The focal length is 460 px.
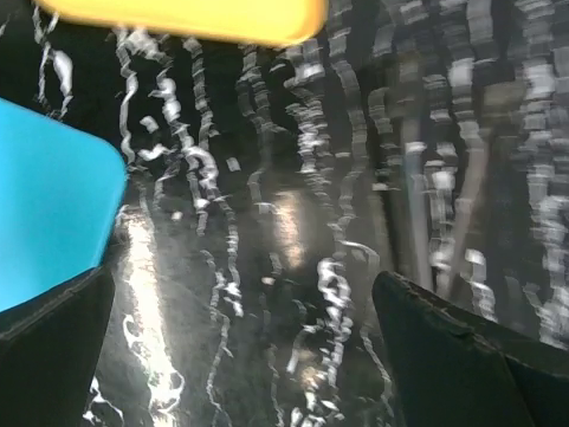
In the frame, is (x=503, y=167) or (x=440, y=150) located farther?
(x=503, y=167)

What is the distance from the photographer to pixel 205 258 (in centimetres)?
34.0

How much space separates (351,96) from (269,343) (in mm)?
220

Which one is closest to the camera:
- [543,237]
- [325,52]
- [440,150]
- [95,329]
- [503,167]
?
[95,329]

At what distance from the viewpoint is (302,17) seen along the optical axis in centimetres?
37.4

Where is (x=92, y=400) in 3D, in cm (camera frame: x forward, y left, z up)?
(30.0, 13.0, -12.7)

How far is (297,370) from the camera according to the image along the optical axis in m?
0.379

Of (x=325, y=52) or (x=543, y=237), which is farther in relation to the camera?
(x=543, y=237)

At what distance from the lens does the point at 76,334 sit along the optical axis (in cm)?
11.4

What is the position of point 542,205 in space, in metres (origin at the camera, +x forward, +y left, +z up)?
(0.536, -0.287, 0.009)

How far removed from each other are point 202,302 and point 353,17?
0.273m

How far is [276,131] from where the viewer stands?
36.9 centimetres

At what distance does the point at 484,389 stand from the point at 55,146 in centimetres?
22.0

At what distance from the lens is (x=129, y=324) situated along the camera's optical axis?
1.023 ft

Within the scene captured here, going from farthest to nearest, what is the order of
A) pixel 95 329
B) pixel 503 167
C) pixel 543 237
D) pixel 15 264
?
pixel 543 237
pixel 503 167
pixel 15 264
pixel 95 329

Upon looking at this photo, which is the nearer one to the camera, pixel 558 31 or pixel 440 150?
pixel 440 150

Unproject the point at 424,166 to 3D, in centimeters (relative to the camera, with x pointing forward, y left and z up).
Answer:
(44.7, -13.1, 4.4)

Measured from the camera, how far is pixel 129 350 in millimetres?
312

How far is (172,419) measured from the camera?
327mm

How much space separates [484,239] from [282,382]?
26.2 cm

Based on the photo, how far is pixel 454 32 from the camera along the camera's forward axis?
18.41 inches

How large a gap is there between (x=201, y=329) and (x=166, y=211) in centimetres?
9.2

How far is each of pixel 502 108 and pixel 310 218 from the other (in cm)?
26.4
